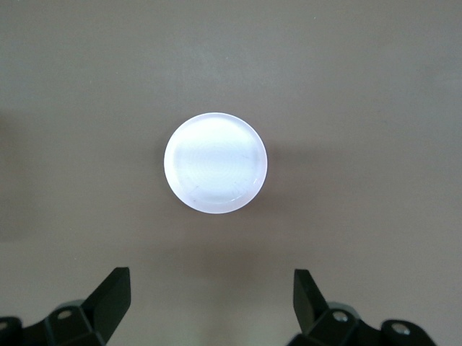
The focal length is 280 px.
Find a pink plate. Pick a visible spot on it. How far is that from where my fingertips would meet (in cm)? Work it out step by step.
Where the fingertips would meet: pixel (214, 275), depth ≈ 16.4 cm
Pink plate: pixel (215, 162), depth ≈ 51.5 cm
Ahead = object depth − fingertip depth = 51.5 − 16.4 = 35.1 cm
Right of the fingertips ≈ -2.1 cm
Down from the fingertips ≈ -8.1 cm
Total distance = √(ahead² + right² + down²) = √(35.1² + (-2.1)² + (-8.1)²) = 36.1 cm
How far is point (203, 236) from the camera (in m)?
0.55
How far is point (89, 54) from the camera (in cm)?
47.5
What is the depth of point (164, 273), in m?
0.57
